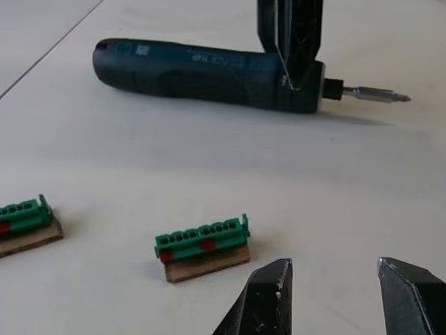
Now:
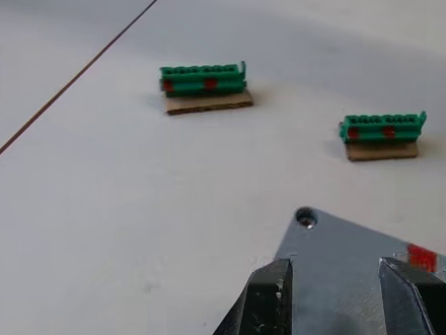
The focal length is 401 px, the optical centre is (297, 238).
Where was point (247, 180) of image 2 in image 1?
[45, 334]
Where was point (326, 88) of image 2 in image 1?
[152, 200]
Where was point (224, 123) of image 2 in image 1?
[27, 266]
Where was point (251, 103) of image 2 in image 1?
[61, 235]
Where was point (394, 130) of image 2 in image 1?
[214, 241]
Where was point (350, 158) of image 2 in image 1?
[170, 281]
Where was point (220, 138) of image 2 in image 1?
[19, 286]
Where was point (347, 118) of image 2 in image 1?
[157, 239]
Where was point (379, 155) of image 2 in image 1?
[203, 270]
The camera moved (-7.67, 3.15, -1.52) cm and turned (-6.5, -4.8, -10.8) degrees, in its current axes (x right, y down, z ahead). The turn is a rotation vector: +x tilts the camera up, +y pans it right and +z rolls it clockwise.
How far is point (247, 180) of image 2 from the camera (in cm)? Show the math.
In image 1: (45, 334)
Lens distortion: small
Corrected for the turn = (45, 334) rotated by (6.5, 4.8, 10.8) degrees = (84, 241)
Shift in x = 84 - 247 = -163 px
Pixels from centre = 84 - 297 = -213 px
Depth = (focal length · move right - pixels from centre · move ahead) / shift = (401 · (-7.67) - (-213) · (-1.52)) / (-163) = (-3075.67 - 323.76) / (-163) = -3399.43 / (-163) = 20.9 cm
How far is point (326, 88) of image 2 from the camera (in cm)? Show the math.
In image 1: (152, 200)
Lens distortion: small
Corrected for the turn = (152, 200) rotated by (6.5, 4.8, 10.8) degrees = (200, 132)
Shift in x = 200 - 326 = -126 px
Pixels from centre = 200 - 297 = -97 px
Depth = (focal length · move right - pixels from centre · move ahead) / shift = (401 · (-7.67) - (-97) · (-1.52)) / (-126) = (-3075.67 - 147.44) / (-126) = -3223.11 / (-126) = 25.6 cm
